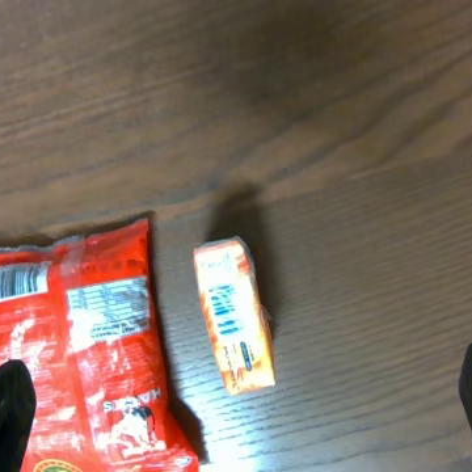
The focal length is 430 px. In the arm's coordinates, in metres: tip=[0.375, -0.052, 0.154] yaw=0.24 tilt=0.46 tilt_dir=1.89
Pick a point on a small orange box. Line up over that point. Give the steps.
Small orange box: pixel (232, 310)
Where the gripper would land: (245, 312)
Gap right in the picture ≈ -0.006 m
Gap up in the picture ≈ 0.001 m
Picture right, in the arm's axes = (cos(yaw), sin(yaw)) = (cos(0.24), sin(0.24)) = (0.971, 0.238)
Picture up, in the arm's axes = (-sin(yaw), cos(yaw)) = (-0.238, 0.971)
Move = gap right × picture right + gap up × picture up = -0.006 × (0.971, 0.238) + 0.001 × (-0.238, 0.971) = (-0.006, 0.000) m
Target = tip + move = (0.375, -0.052) + (-0.006, 0.000) = (0.369, -0.052) m
Distance to move = √((-0.006)² + 0.000²) = 0.006 m
Lined up to begin with (within 0.02 m)? 0.006 < 0.02, so yes
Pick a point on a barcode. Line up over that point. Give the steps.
Barcode: pixel (8, 282)
Where the gripper would land: (245, 312)
Gap right in the picture ≈ -0.133 m
Gap up in the picture ≈ 0.011 m
Picture right, in the arm's axes = (cos(yaw), sin(yaw)) = (cos(0.24), sin(0.24)) = (0.971, 0.238)
Picture up, in the arm's axes = (-sin(yaw), cos(yaw)) = (-0.238, 0.971)
Move = gap right × picture right + gap up × picture up = -0.133 × (0.971, 0.238) + 0.011 × (-0.238, 0.971) = (-0.132, -0.021) m
Target = tip + move = (0.375, -0.052) + (-0.132, -0.021) = (0.243, -0.073) m
Distance to move = √((-0.132)² + (-0.021)²) = 0.134 m
Lined up to begin with (within 0.02 m)? 0.134 ≥ 0.02, so no
